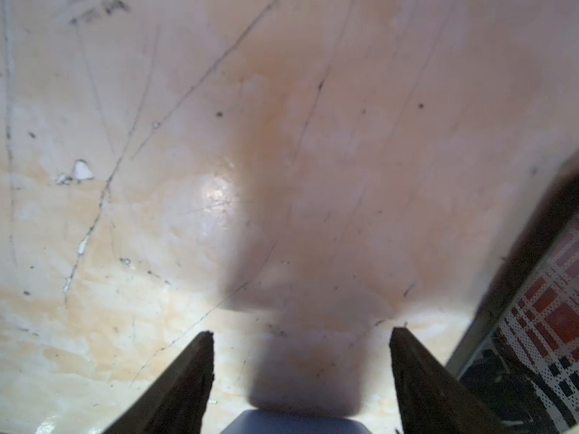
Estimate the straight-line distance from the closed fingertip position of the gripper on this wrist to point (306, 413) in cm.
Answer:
8.7

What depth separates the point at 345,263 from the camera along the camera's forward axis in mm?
90

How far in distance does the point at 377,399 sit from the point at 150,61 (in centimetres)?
17.5

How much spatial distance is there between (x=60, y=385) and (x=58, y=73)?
18.5cm

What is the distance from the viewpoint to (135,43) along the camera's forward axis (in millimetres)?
62

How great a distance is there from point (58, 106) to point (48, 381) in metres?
0.176

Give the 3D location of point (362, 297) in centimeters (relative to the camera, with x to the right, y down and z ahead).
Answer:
(3.0, 3.0, 9.8)

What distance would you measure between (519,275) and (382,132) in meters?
0.067

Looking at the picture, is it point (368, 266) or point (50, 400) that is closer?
point (368, 266)

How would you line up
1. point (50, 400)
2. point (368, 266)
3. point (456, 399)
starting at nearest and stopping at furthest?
1. point (456, 399)
2. point (368, 266)
3. point (50, 400)

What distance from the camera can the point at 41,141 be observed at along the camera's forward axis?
0.079 m

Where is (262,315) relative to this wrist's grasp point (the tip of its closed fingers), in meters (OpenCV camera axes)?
(-0.016, -0.008, 0.014)

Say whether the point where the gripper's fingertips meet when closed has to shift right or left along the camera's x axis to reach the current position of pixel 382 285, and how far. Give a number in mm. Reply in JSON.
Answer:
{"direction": "right", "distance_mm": 32}

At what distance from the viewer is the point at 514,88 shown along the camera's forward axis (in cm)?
5.7

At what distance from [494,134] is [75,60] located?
0.112m

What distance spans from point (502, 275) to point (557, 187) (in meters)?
0.033

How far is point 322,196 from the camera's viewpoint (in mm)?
77

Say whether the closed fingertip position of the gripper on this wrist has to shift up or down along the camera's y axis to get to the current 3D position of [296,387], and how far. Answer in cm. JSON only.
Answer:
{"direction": "down", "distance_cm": 4.1}

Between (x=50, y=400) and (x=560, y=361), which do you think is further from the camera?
(x=50, y=400)

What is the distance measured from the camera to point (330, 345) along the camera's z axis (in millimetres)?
116

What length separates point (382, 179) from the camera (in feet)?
0.237

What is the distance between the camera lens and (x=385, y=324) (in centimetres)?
10.4

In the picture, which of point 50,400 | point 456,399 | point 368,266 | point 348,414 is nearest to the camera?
point 456,399

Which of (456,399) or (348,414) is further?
(348,414)

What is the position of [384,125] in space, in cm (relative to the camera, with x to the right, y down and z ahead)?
(2.6, -2.3, 6.5)

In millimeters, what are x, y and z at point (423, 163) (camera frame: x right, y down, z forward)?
(39, -15, 68)

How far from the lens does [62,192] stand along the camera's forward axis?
88 millimetres
